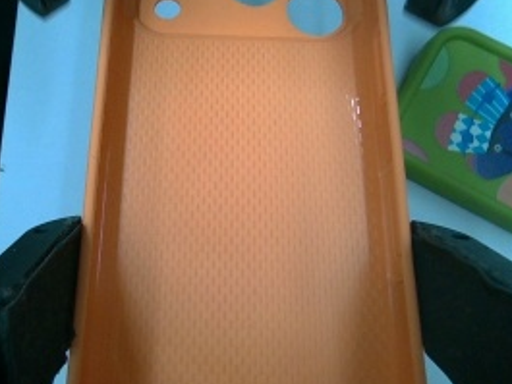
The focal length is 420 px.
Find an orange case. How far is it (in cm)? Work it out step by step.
Location: (248, 342)
Edges: (85, 210), (404, 210)
Size in pixels = 404 - 85 = 319 px
Physical size: about 6.6 cm
Depth = focal length * physical size / size in pixels = 420 * 6.6 / 319 = 8.7 cm
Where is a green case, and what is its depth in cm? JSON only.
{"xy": [507, 122], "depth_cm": 18.3}
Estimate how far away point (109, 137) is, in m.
0.093
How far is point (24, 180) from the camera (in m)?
0.193
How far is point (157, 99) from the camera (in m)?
0.099
